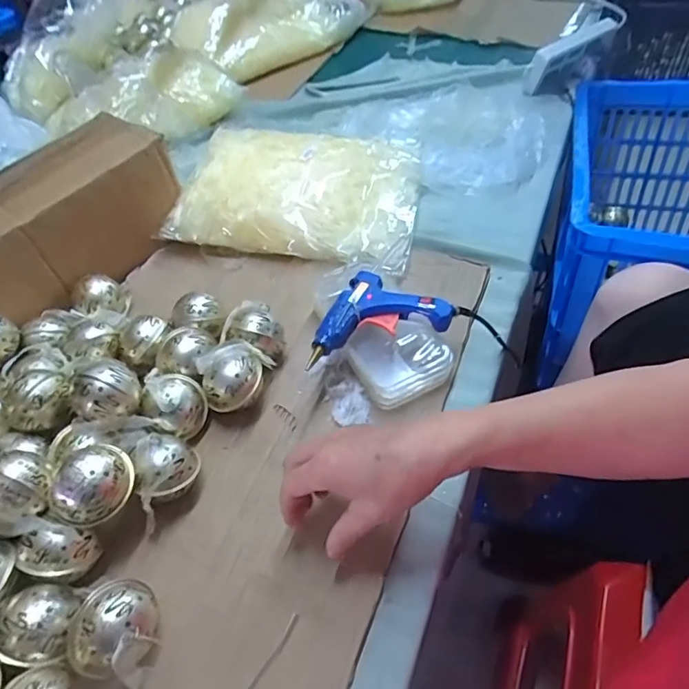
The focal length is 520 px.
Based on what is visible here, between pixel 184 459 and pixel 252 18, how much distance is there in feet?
2.765

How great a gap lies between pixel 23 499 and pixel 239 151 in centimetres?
47.0

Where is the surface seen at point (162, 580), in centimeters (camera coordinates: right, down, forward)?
(-14.0, 18.2, 39.7)

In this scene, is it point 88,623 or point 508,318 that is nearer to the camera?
point 88,623

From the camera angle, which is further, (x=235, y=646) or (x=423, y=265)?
(x=423, y=265)

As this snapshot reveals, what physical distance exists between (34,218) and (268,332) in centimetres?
26.8

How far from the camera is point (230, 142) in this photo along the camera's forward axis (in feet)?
2.172

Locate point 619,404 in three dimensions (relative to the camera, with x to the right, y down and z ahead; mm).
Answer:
(189, 41, 353)

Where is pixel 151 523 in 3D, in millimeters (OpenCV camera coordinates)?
(-156, 145, 418)

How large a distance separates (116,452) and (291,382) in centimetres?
17.5

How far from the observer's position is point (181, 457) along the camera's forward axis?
423 millimetres

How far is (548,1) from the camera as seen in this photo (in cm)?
115.4

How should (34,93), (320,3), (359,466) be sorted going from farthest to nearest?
(320,3), (34,93), (359,466)

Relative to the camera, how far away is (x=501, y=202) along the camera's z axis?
670 mm

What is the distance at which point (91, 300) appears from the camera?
1.832 ft

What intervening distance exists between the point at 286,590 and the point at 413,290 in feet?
1.146

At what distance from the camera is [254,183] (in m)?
0.631

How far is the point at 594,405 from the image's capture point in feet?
1.159

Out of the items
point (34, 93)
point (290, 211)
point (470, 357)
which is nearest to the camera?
point (470, 357)

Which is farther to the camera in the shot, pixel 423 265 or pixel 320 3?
pixel 320 3

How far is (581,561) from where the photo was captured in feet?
3.629

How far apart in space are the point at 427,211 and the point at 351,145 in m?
0.133

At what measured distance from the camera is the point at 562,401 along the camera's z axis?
0.357 metres
